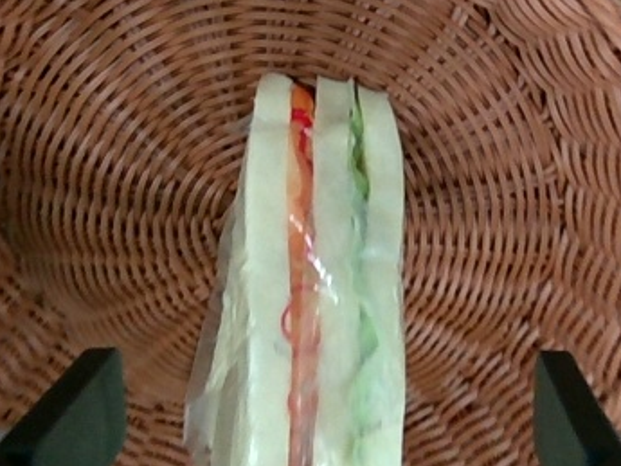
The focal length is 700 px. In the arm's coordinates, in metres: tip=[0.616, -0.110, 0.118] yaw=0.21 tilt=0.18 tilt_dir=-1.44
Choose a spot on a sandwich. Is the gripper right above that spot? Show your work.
Sandwich: at (301, 364)
Spot straight below the gripper: (347, 256)
Offset right in the image ≈ -0.012 m
Offset up in the image ≈ -0.020 m
Image right, in the arm's axes = (cos(yaw), sin(yaw)) = (cos(0.21), sin(0.21)) = (0.978, 0.208)
Image up, in the arm's axes = (-sin(yaw), cos(yaw)) = (-0.208, 0.978)
Move = offset right × image right + offset up × image up = -0.012 × (0.978, 0.208) + (-0.020) × (-0.208, 0.978) = (-0.008, -0.022) m
Target = tip + move = (0.616, -0.110) + (-0.008, -0.022) = (0.608, -0.132) m
Distance to move = √((-0.008)² + (-0.022)²) = 0.023 m
Lined up (within 0.02 m)? 0.023 ≥ 0.02, so no
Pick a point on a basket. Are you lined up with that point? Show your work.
Basket: at (38, 54)
Spot straight below the gripper: (347, 256)
Offset right in the image ≈ -0.115 m
Offset up in the image ≈ 0.048 m
Image right, in the arm's axes = (cos(yaw), sin(yaw)) = (cos(0.21), sin(0.21)) = (0.978, 0.208)
Image up, in the arm's axes = (-sin(yaw), cos(yaw)) = (-0.208, 0.978)
Move = offset right × image right + offset up × image up = -0.115 × (0.978, 0.208) + 0.048 × (-0.208, 0.978) = (-0.122, 0.023) m
Target = tip + move = (0.616, -0.110) + (-0.122, 0.023) = (0.494, -0.087) m
Distance to move = √((-0.122)² + 0.023²) = 0.124 m
Lined up (within 0.02 m)? 0.124 ≥ 0.02, so no
